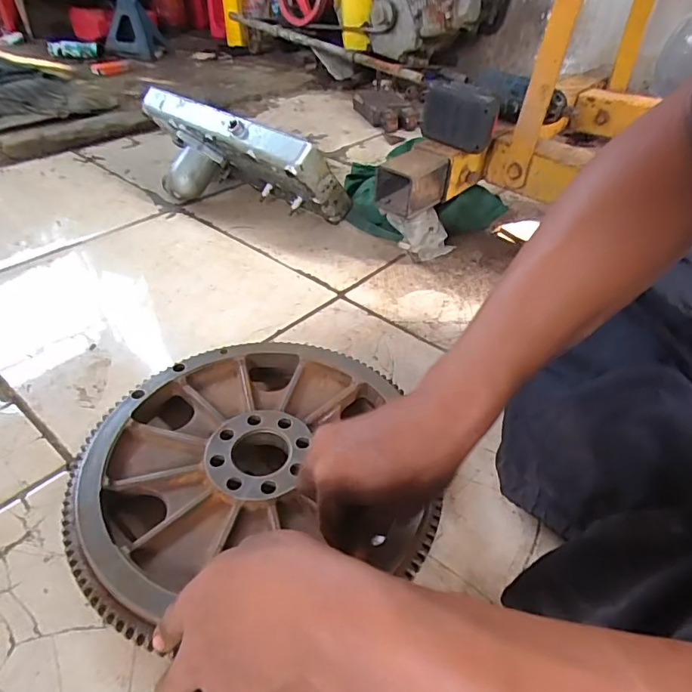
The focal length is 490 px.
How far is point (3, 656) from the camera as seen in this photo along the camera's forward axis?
350mm

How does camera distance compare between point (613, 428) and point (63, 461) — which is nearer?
point (613, 428)

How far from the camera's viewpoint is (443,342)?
653 mm

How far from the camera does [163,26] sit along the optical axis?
5.775ft

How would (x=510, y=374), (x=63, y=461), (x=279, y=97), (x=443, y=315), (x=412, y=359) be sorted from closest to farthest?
(x=510, y=374) < (x=63, y=461) < (x=412, y=359) < (x=443, y=315) < (x=279, y=97)

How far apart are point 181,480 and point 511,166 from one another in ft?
2.18

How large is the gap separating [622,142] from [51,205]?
3.063 ft

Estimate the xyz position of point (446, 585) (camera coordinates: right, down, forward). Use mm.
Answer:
(84, 199, 407)

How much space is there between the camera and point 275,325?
66.0 centimetres

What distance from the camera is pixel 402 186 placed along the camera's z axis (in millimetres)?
731

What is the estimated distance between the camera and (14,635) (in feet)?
1.18

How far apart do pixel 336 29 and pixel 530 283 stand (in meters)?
1.49

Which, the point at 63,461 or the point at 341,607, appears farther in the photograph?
the point at 63,461

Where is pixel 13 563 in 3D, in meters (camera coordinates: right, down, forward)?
(-0.269, 0.176, 0.397)

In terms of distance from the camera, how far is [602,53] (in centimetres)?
144.0

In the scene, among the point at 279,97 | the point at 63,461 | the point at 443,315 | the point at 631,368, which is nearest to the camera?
the point at 631,368

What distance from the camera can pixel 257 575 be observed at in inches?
9.33

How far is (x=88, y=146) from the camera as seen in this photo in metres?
1.06

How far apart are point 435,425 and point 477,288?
0.49 m

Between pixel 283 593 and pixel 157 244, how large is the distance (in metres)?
0.68

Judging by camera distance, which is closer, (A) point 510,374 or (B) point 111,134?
(A) point 510,374

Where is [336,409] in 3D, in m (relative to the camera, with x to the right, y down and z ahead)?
(-0.010, 0.064, 0.496)

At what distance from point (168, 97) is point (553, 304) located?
2.670 ft
